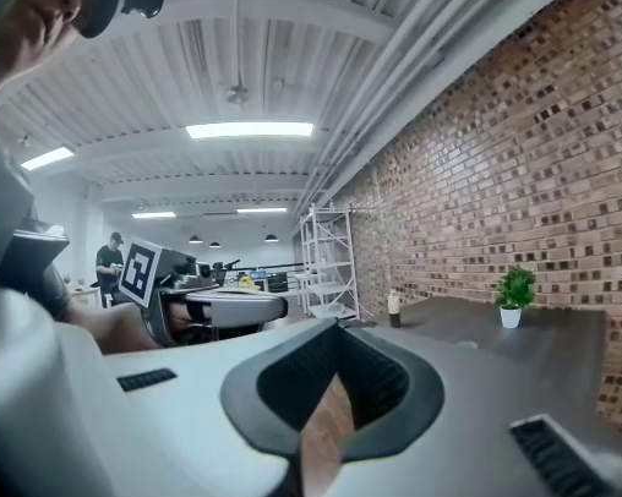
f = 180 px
(1) Out of pixel (413, 291) and pixel (276, 278), which is closer in?
Solution: pixel (413, 291)
(2) Give me the depth of pixel (257, 208).
Solution: 424 centimetres
(3) Find the distance between pixel (383, 288) and the camera.
Solution: 209 centimetres
(4) How much greater is the camera distance to pixel (184, 169) than to pixel (241, 87)?
Solution: 198 centimetres
(5) Please report the distance between the lens and pixel (292, 145).
Solution: 224 centimetres
